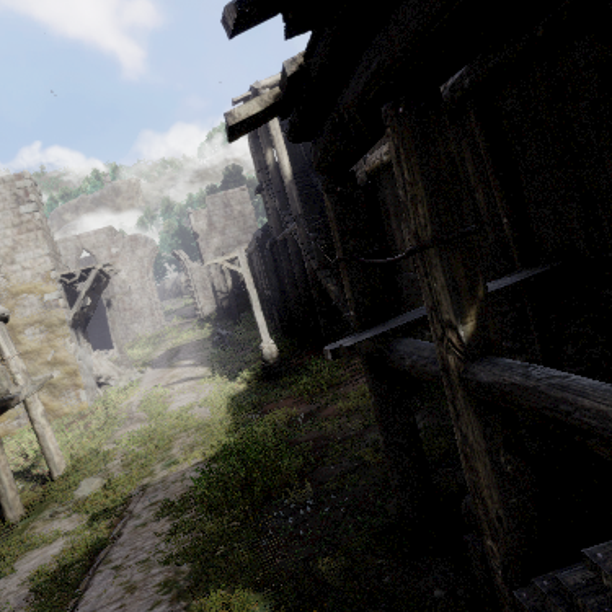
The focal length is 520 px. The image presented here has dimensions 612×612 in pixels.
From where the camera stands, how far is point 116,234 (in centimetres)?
4818

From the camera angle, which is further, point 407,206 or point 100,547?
point 100,547

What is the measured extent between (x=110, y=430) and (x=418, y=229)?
52.7 ft

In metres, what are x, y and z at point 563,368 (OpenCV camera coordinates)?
(2.97, 0.67, 6.35)

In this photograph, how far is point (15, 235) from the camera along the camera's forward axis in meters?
22.9

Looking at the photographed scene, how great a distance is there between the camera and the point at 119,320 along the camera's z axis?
45275 millimetres

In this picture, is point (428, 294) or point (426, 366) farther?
point (426, 366)

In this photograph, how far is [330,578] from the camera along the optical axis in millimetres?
5935

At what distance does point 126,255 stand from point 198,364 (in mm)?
25136

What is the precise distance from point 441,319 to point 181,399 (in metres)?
17.0

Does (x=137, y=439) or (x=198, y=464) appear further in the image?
(x=137, y=439)

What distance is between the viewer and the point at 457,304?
3.54m

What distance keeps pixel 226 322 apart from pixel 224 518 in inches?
1325

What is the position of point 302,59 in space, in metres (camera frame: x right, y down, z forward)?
(-0.03, -2.14, 4.29)

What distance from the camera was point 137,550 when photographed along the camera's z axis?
7.75 meters

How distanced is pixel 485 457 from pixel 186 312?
5443cm

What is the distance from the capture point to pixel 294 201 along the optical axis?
746 inches

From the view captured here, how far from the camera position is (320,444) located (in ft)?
34.5

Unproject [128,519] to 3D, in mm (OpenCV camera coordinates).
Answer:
(-3040, 3556, 9209)

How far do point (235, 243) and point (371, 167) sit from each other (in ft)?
131

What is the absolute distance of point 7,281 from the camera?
74.5 feet

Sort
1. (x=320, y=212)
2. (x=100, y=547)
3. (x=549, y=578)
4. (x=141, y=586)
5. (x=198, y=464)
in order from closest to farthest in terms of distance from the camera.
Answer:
(x=549, y=578), (x=141, y=586), (x=100, y=547), (x=198, y=464), (x=320, y=212)

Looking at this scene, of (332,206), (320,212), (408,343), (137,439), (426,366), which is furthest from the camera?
(320,212)
